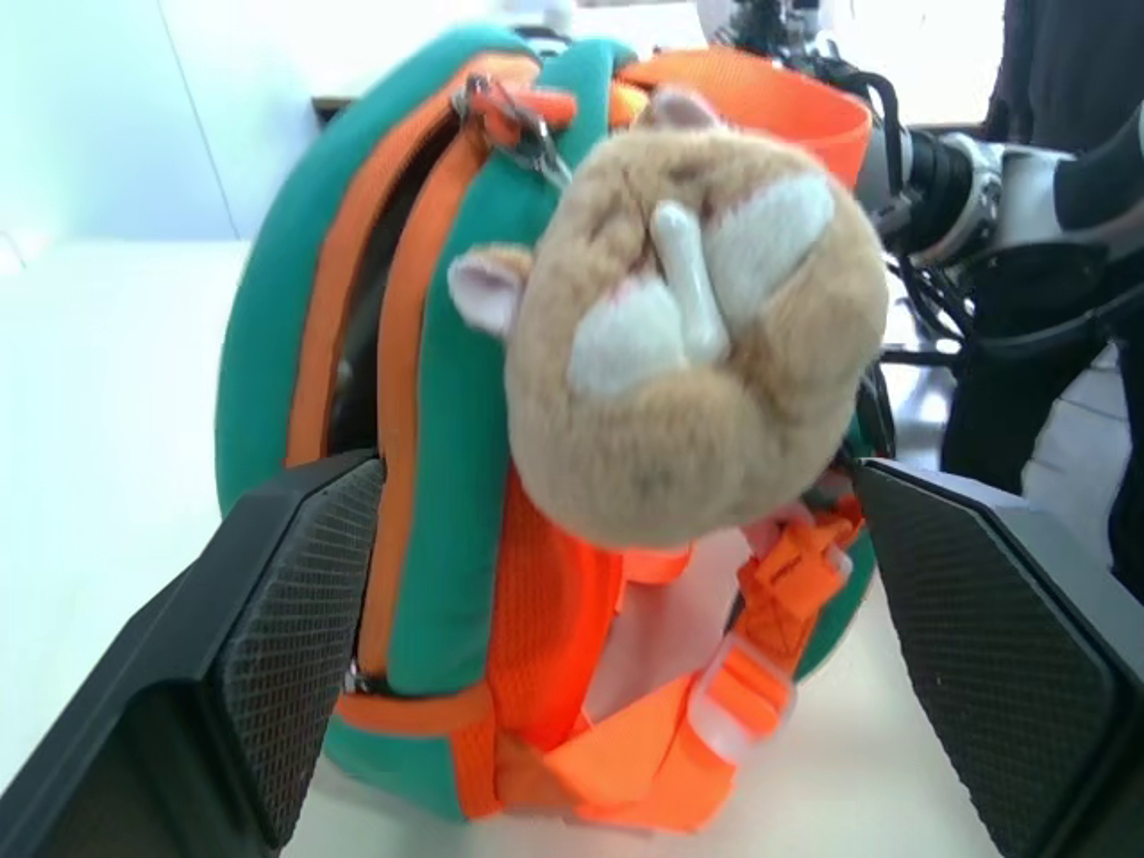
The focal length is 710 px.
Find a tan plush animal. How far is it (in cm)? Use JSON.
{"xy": [689, 322], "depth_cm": 11.2}
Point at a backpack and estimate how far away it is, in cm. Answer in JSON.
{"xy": [490, 612], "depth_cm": 16.8}
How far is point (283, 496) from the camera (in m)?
0.076
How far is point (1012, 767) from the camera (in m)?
0.069
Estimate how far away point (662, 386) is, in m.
0.107
